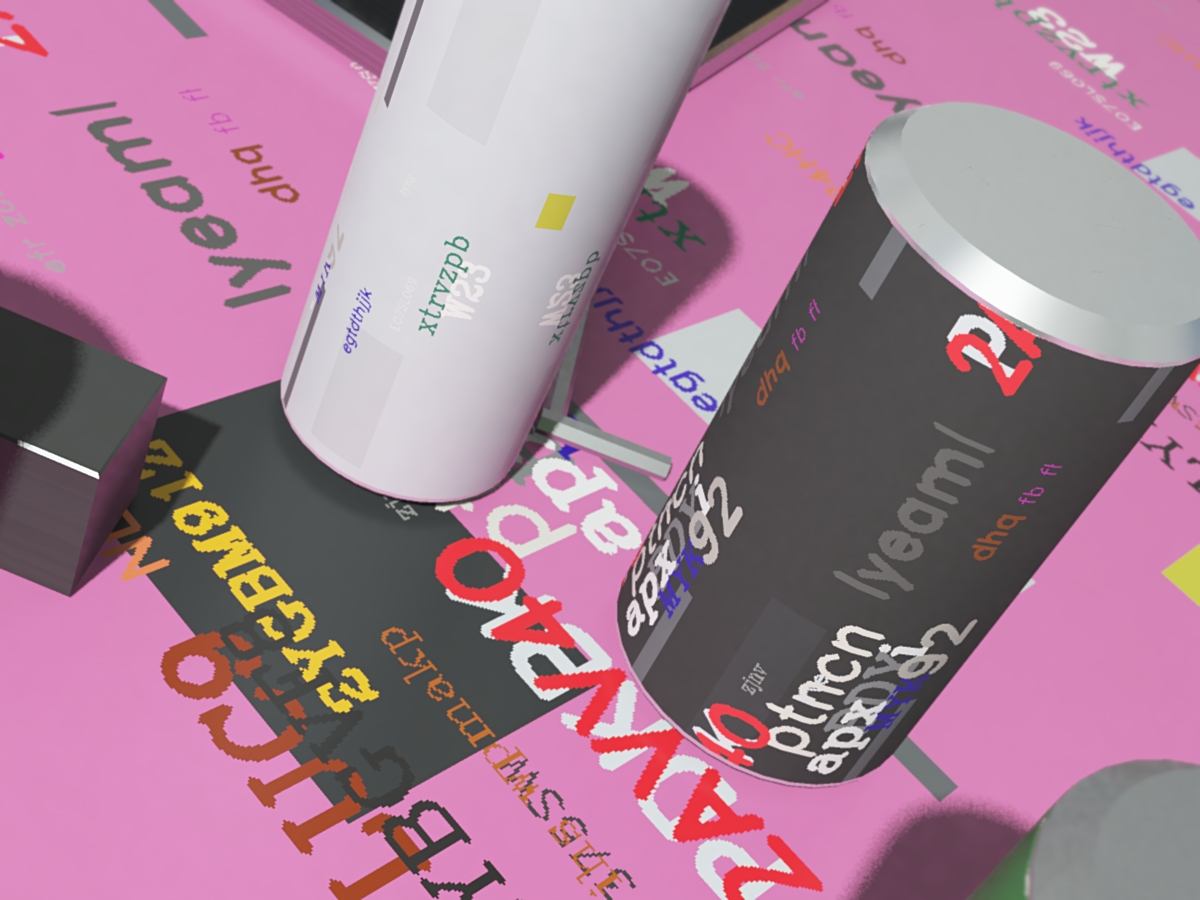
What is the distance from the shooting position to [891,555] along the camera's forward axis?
0.958 ft

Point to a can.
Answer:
[908, 439]

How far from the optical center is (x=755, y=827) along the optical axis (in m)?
0.328

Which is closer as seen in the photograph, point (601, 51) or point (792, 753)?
point (601, 51)

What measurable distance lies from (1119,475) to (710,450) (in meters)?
0.188

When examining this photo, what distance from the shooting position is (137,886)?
27.3 cm

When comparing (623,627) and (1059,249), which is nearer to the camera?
(1059,249)

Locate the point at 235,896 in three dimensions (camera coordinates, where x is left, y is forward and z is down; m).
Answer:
(0.059, 0.278, 0.072)

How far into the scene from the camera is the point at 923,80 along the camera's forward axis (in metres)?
0.600

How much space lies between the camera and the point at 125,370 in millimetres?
308

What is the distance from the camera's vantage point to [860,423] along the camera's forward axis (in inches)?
11.11

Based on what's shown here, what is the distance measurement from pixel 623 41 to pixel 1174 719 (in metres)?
0.216

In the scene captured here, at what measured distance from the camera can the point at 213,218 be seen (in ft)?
1.315

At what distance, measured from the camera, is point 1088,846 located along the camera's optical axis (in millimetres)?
162

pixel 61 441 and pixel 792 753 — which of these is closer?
pixel 61 441

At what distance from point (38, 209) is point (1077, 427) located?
0.763ft

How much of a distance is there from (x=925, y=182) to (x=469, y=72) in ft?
0.258

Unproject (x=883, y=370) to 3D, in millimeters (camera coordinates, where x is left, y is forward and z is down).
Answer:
(-45, 276, -13)
